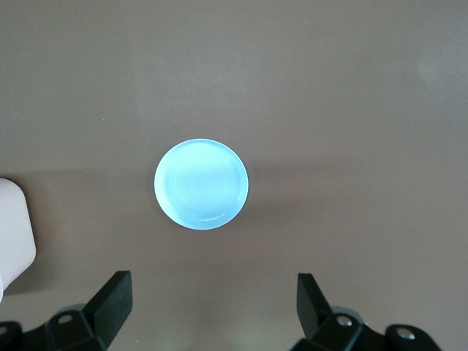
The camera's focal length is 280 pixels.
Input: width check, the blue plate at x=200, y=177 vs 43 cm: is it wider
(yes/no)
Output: No.
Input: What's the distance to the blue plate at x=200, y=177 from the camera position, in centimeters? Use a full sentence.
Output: Relative to the camera, the blue plate at x=200, y=177 sits at a depth of 57.2 cm.
